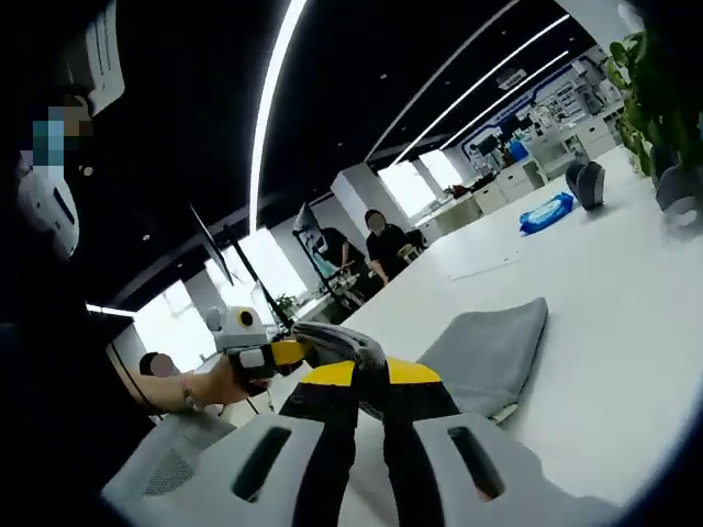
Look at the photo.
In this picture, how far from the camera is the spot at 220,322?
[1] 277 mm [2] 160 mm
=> 1
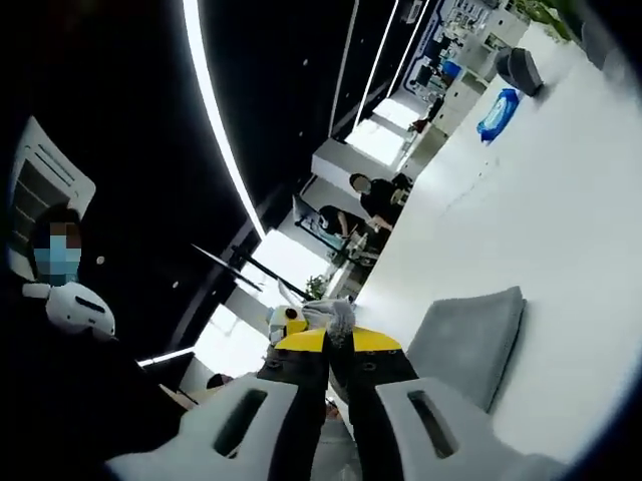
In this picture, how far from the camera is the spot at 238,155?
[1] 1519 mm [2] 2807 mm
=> 2
